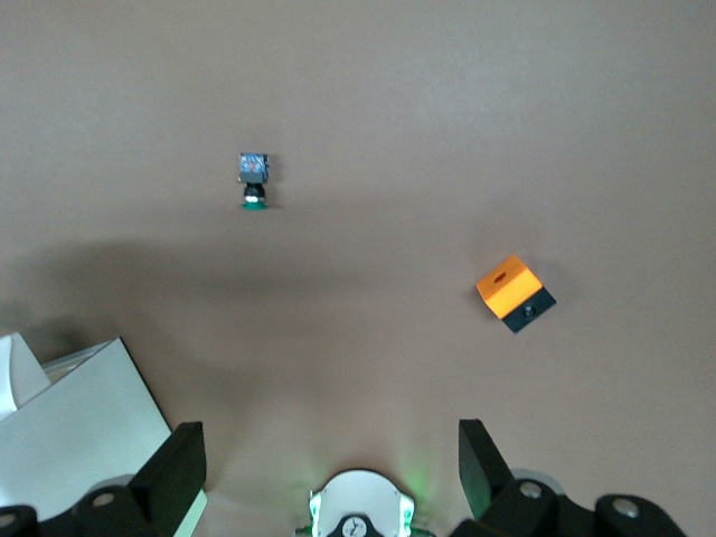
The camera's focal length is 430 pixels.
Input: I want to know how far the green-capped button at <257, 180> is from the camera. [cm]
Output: 60.3cm.
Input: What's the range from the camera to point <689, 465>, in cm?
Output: 71.6cm.
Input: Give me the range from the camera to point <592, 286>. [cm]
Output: 63.8cm.
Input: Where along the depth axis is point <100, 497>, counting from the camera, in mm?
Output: 103mm.
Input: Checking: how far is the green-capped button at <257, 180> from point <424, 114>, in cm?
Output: 24.6cm.
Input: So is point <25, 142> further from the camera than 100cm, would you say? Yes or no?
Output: No.
